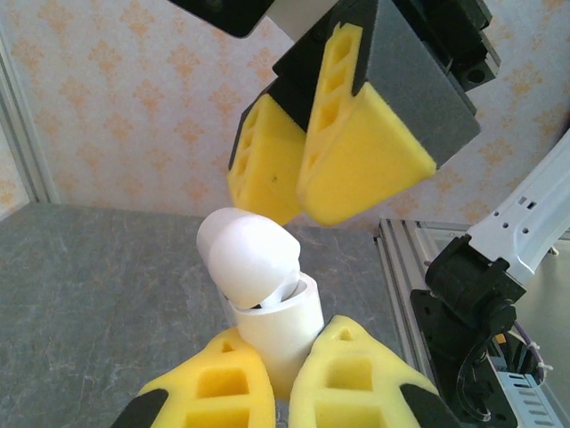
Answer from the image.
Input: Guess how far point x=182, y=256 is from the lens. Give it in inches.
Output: 23 in
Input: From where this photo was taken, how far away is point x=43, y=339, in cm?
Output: 43 cm
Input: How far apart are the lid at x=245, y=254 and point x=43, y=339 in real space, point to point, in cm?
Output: 48 cm
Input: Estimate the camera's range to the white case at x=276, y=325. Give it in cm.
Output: 8 cm
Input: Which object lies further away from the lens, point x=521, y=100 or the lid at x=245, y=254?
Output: point x=521, y=100
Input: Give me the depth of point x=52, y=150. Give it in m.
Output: 0.71 m
